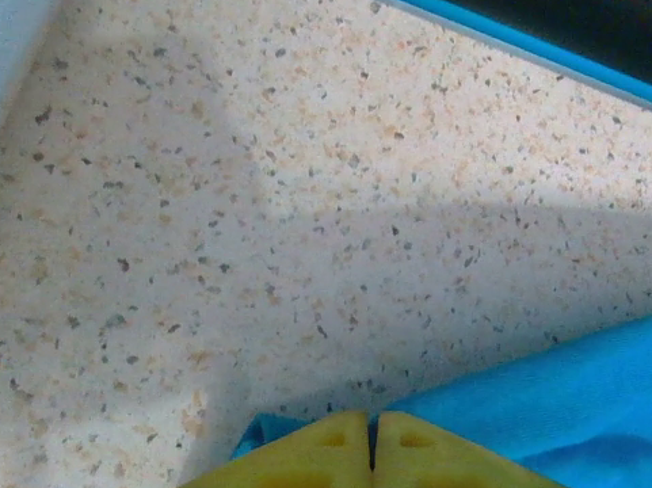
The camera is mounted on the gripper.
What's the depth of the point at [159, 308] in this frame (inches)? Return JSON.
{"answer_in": 5.6}
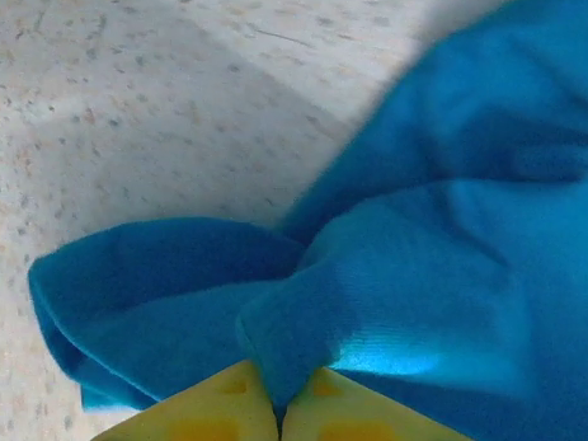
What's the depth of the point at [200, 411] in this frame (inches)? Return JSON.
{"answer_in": 2.8}
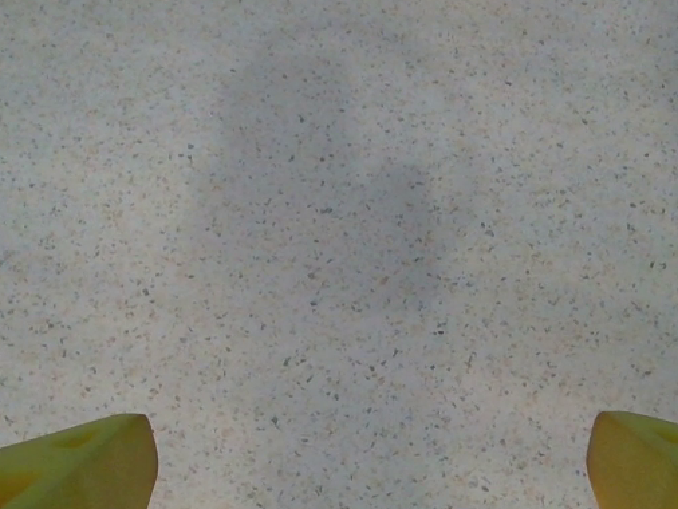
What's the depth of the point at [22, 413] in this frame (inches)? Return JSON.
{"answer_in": 11.7}
